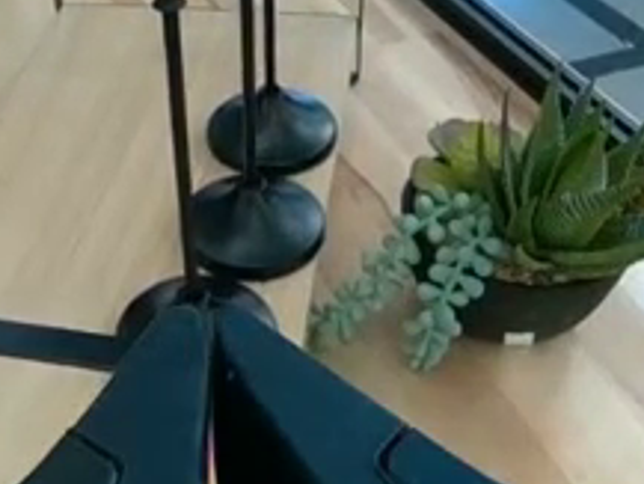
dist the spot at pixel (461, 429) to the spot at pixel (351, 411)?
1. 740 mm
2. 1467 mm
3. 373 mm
3.
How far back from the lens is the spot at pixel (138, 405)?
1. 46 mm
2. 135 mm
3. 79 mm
3.
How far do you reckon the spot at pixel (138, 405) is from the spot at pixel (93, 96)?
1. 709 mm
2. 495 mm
2.
